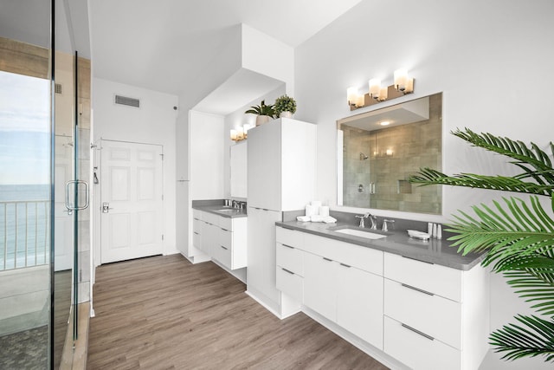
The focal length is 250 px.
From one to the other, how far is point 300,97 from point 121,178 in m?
3.41

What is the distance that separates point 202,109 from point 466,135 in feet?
12.3

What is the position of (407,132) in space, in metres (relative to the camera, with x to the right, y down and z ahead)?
(1.06, -0.43, 2.02)

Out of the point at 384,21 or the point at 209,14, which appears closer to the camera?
the point at 384,21

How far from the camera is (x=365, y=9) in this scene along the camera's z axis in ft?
7.61

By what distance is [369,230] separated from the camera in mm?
2182

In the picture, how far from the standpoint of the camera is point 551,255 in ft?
3.25

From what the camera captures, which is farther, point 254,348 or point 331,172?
point 331,172

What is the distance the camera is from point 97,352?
199 cm

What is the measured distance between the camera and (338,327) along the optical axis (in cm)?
226

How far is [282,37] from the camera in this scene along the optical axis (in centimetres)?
290

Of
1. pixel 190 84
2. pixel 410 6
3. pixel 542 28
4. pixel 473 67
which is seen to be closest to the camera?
pixel 542 28

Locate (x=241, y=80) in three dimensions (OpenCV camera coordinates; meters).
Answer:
(-0.42, -1.27, 3.00)

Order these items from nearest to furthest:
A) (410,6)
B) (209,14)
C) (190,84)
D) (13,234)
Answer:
(13,234)
(410,6)
(209,14)
(190,84)

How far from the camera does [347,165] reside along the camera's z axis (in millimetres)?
2508

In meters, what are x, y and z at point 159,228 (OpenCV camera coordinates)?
(-2.22, 0.82, 4.69)

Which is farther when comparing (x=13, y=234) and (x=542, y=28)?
(x=542, y=28)

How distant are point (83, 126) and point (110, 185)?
1.99m

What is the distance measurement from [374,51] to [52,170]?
2.48m

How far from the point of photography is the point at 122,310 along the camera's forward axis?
8.69 ft

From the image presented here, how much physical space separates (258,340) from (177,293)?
140 centimetres

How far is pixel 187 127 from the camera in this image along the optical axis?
14.0 feet

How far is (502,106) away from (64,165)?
2.75m
